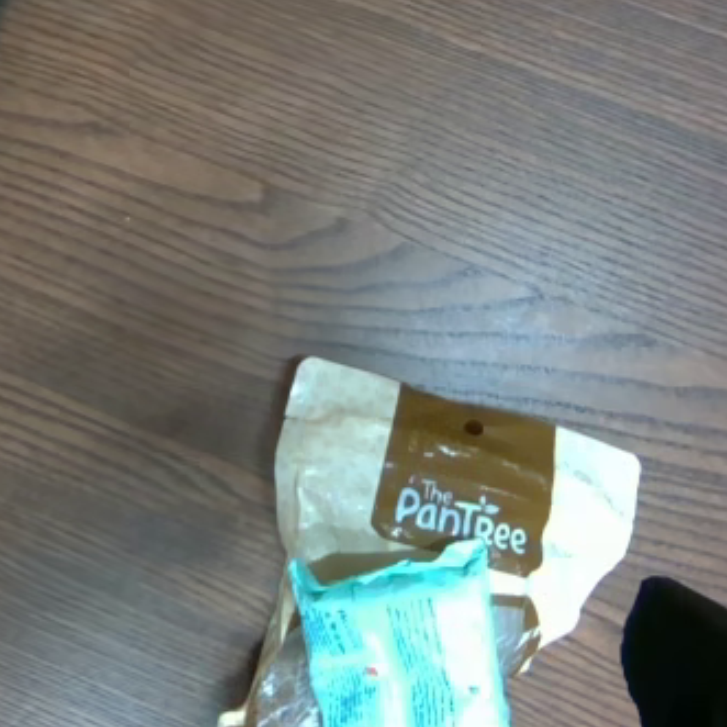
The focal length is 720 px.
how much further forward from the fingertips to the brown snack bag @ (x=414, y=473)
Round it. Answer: I'd say 17 cm.
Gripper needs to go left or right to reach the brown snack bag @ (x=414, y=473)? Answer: The answer is right.
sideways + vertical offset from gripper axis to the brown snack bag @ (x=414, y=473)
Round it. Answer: Shift 6 cm right and 9 cm down.
